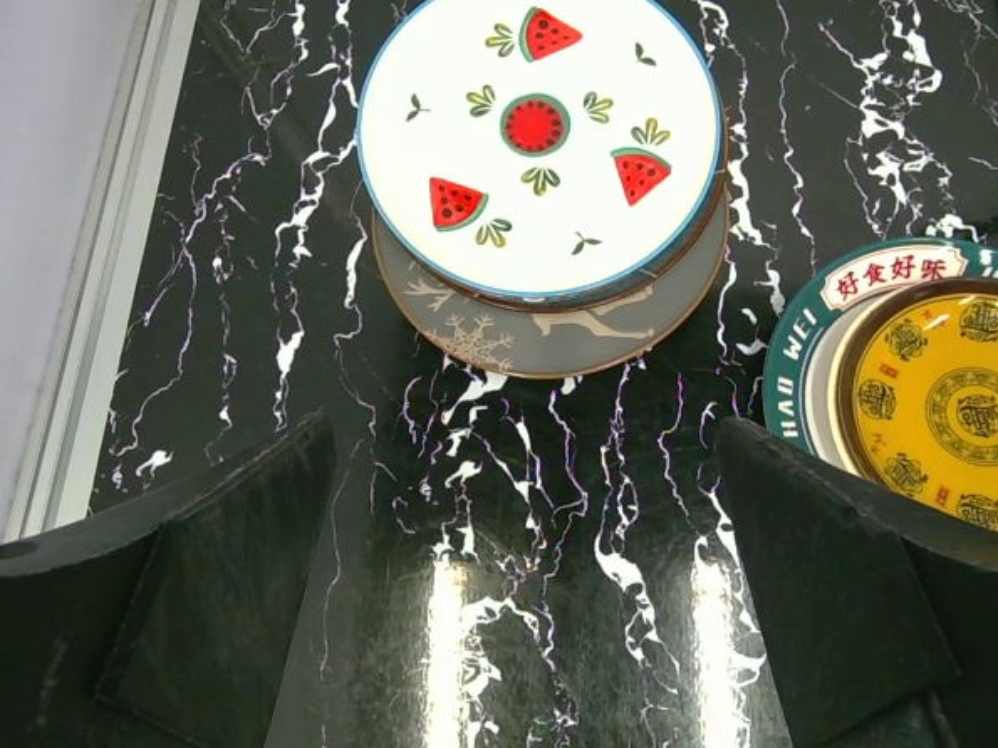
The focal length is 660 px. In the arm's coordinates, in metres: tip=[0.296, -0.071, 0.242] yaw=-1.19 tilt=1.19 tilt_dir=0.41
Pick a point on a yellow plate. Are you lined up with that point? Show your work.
Yellow plate: pixel (956, 371)
Spot straight below the gripper: (557, 516)
Error right in the picture ≈ 0.225 m
Error up in the picture ≈ 0.079 m
Picture right, in the arm's axes = (cos(yaw), sin(yaw)) = (cos(-1.19), sin(-1.19)) = (0.372, -0.928)
Picture up, in the arm's axes = (-sin(yaw), cos(yaw)) = (0.928, 0.372)
Move = error right * picture right + error up * picture up = 0.225 * (0.372, -0.928) + 0.079 * (0.928, 0.372) = (0.157, -0.179) m
Goal = tip + move = (0.296, -0.071) + (0.157, -0.179) = (0.453, -0.250) m
Distance to move = sqrt(0.157^2 + (-0.179)^2) = 0.238 m
Lined up (within 0.02 m)? 0.238 >= 0.02, so no
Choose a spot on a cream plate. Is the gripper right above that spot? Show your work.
Cream plate: pixel (542, 128)
Spot straight below the gripper: (557, 516)
Error right in the picture ≈ -0.008 m
Error up in the picture ≈ 0.217 m
Picture right, in the arm's axes = (cos(yaw), sin(yaw)) = (cos(-1.19), sin(-1.19)) = (0.372, -0.928)
Picture up, in the arm's axes = (-sin(yaw), cos(yaw)) = (0.928, 0.372)
Move = error right * picture right + error up * picture up = -0.008 * (0.372, -0.928) + 0.217 * (0.928, 0.372) = (0.198, 0.088) m
Goal = tip + move = (0.296, -0.071) + (0.198, 0.088) = (0.494, 0.017) m
Distance to move = sqrt(0.198^2 + 0.088^2) = 0.217 m
Lined up (within 0.02 m)? 0.217 >= 0.02, so no
